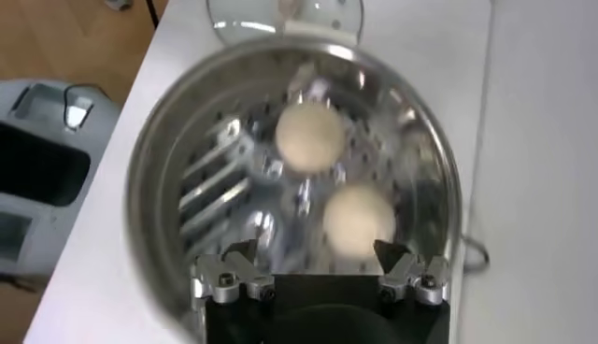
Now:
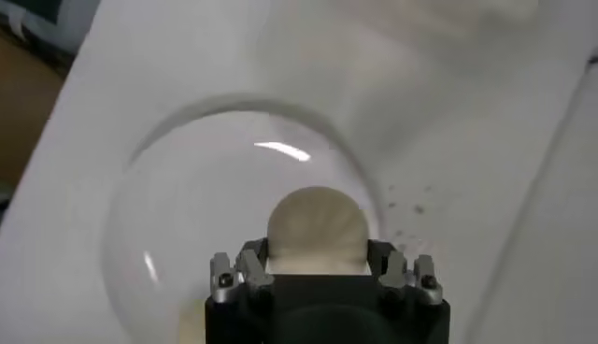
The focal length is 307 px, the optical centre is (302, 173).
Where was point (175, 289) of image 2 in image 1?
out of view
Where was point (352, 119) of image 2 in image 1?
out of view
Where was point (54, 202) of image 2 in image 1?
out of view
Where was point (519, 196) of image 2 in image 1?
out of view
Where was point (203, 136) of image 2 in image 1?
out of view
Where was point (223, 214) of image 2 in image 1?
out of view
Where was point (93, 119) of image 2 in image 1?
out of view
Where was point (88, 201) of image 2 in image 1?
out of view
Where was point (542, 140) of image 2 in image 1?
[456, 313]
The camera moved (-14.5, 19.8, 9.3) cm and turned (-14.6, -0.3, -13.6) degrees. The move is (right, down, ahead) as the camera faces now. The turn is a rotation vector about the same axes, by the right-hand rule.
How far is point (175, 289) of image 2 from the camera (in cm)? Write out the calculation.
Match in image 1: out of view, so can't triangulate
Depth ≈ 37.7 cm
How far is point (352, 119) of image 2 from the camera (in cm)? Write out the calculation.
Match in image 1: out of view, so can't triangulate
Depth ≈ 39.1 cm
